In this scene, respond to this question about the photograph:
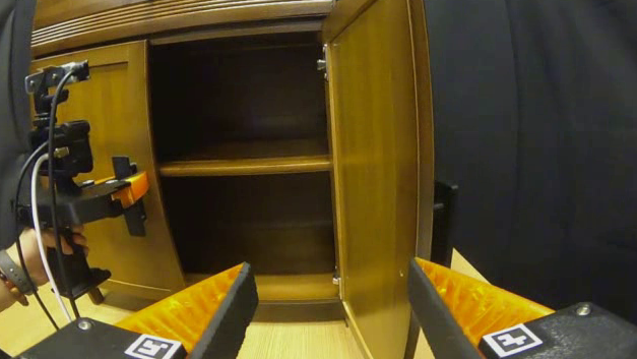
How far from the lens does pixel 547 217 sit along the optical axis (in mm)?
937

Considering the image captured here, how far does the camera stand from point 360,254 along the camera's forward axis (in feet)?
1.271

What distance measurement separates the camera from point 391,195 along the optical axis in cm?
24.6

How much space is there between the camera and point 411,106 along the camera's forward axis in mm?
176

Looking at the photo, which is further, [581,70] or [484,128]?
[484,128]

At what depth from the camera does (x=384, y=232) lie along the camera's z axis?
0.895ft

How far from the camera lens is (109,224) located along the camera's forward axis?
0.519 meters

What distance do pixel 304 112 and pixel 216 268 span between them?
51.1 centimetres

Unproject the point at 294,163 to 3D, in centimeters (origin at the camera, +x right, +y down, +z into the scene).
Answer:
(-3.9, -2.9, 52.1)

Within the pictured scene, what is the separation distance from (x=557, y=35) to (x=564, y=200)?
622 mm

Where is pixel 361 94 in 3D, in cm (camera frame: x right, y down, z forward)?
(4.1, -9.0, 29.5)

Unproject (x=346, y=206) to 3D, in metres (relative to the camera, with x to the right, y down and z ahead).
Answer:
(0.037, 0.042, 0.430)

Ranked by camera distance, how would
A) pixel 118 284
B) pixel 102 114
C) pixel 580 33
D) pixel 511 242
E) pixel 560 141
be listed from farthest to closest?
pixel 511 242 > pixel 560 141 > pixel 580 33 > pixel 118 284 > pixel 102 114

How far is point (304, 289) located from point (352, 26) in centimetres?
54.5

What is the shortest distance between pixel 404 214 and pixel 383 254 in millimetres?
85

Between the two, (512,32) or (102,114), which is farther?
(512,32)

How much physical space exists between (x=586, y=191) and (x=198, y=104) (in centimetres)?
122.7

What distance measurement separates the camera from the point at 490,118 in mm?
980

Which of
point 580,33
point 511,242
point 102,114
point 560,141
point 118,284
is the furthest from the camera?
point 511,242

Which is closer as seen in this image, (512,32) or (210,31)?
(210,31)

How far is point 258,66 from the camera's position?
82.0 centimetres

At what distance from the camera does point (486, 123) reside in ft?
3.231

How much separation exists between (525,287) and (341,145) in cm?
112.1
